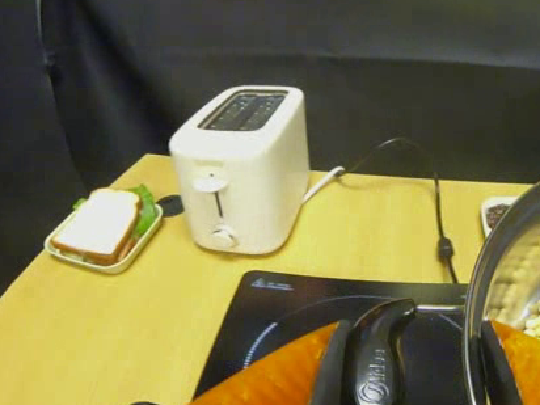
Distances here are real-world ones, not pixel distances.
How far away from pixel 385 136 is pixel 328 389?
2.115 ft

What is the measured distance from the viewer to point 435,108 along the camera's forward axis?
2.101 ft

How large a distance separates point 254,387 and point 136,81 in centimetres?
74.5

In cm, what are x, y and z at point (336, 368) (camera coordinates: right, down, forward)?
(1.6, 6.0, 12.4)

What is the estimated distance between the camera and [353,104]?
2.244 ft

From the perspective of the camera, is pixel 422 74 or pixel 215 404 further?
pixel 422 74

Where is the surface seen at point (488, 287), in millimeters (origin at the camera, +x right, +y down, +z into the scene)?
(89, 44, 157)

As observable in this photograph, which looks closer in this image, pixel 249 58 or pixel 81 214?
pixel 81 214

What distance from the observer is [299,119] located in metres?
0.533

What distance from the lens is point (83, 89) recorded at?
75.9 centimetres

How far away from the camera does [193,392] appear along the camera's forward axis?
324 millimetres

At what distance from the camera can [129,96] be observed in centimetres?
76.8

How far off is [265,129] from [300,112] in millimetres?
110

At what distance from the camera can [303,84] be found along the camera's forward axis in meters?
0.688

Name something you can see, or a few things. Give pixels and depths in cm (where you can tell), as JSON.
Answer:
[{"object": "wooden table", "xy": [53, 338]}, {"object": "black induction cooktop", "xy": [303, 309], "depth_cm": 37.6}, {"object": "toaster", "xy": [244, 167], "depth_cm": 42.3}]

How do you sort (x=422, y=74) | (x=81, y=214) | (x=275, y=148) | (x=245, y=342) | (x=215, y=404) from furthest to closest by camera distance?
(x=422, y=74)
(x=81, y=214)
(x=275, y=148)
(x=245, y=342)
(x=215, y=404)

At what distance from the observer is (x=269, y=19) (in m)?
0.633

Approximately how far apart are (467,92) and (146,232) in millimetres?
549
